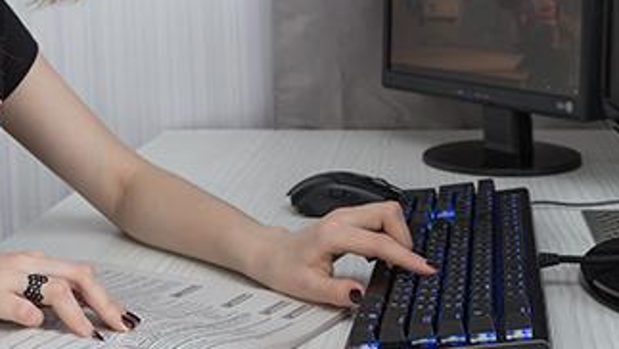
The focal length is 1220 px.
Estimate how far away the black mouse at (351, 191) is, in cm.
120.3
